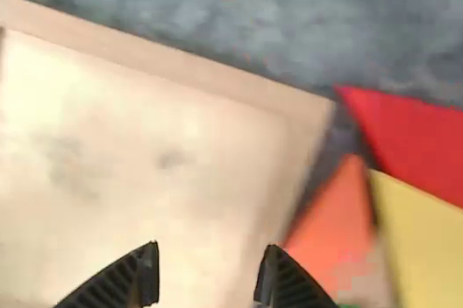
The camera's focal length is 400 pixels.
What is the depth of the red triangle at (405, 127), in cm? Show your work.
Actual size ≈ 2.7 cm
Opposite edges: (394, 176), (412, 99)
Size in pixels = √((412 − 394)² + (176 − 99)²) = 79 px
Distance from the camera = focal length × actual size / size in pixels = 400 × 2.7 / 79 = 13.7 cm
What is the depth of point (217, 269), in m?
0.162
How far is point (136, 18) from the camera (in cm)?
13.8
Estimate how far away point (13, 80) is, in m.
0.146
